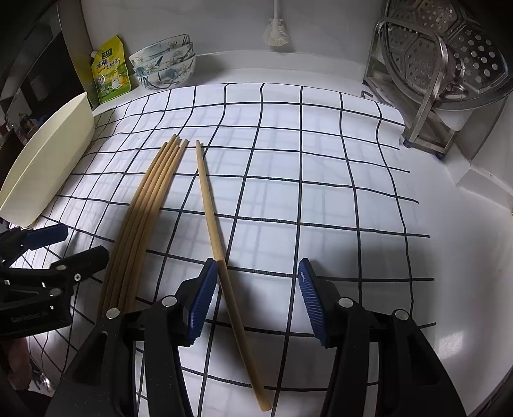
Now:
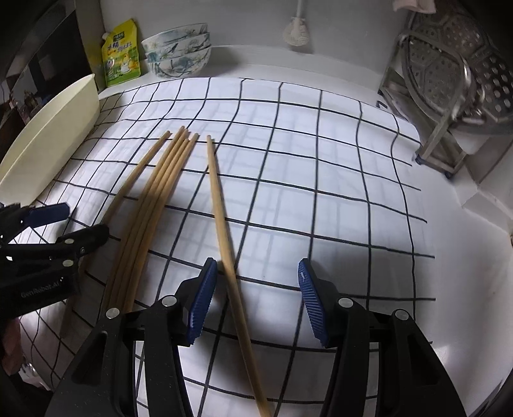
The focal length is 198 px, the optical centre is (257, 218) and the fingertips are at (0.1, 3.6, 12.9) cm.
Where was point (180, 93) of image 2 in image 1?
[169, 104]
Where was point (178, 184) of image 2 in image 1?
[171, 188]
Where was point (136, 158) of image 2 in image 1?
[132, 168]
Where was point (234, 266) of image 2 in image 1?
[225, 258]
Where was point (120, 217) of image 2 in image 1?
[119, 222]
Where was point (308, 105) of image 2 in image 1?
[289, 101]
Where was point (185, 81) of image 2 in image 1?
[173, 92]
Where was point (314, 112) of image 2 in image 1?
[296, 107]
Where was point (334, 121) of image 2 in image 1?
[318, 115]
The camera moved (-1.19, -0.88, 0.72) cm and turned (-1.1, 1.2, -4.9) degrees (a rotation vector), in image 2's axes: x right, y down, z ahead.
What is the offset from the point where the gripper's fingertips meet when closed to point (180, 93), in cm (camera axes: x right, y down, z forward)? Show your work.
In image 1: (169, 104)
Lens distortion: too large to triangulate
Depth: about 21.7 cm
Right of the camera: about -10.6 cm
Down from the camera: about -17.2 cm
Offset = (right, down, depth) - fingertips = (-10.6, -17.2, 21.7) - (0.1, 3.6, 12.9) = (-10.7, -20.8, 8.8) cm
Would the fingertips close on that exact spot? no
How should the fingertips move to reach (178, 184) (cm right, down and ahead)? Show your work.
In image 1: (171, 188)
Lens distortion: small
With the camera's turn undone = (171, 188) rotated by (1.1, -1.2, 4.9) degrees = (169, 176)
Parallax in x = 169 - 178 = -9 px, too small to triangulate
Depth: about 15.7 cm
Right of the camera: about -6.7 cm
Down from the camera: about -2.9 cm
Offset = (right, down, depth) - fingertips = (-6.7, -2.9, 15.7) - (0.1, 3.6, 12.9) = (-6.8, -6.5, 2.8) cm
Would the fingertips close on that exact spot? no
